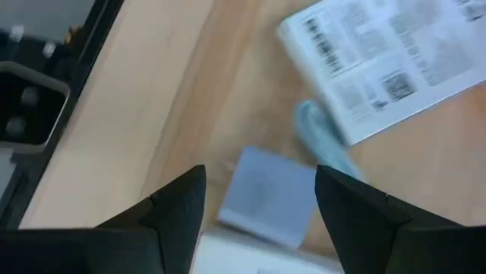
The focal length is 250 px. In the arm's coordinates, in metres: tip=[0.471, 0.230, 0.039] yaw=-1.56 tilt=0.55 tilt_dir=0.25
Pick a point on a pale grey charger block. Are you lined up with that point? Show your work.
Pale grey charger block: pixel (267, 195)
Where the gripper would land: (267, 179)
Gap right in the picture ≈ 0.000 m
Gap up in the picture ≈ -0.008 m
Picture right, in the arm's axes = (cos(yaw), sin(yaw)) = (cos(-1.56), sin(-1.56)) = (0.011, -1.000)
Picture up, in the arm's axes = (-sin(yaw), cos(yaw)) = (1.000, 0.011)
Move = gap right × picture right + gap up × picture up = 0.000 × (0.011, -1.000) + (-0.008) × (1.000, 0.011) = (-0.008, 0.000) m
New position = tip + move = (0.471, 0.230) + (-0.008, 0.000) = (0.463, 0.230) m
Length of the move = √((-0.008)² + 0.000²) = 0.008 m
Lined up (within 0.02 m)? 0.008 < 0.02, so yes
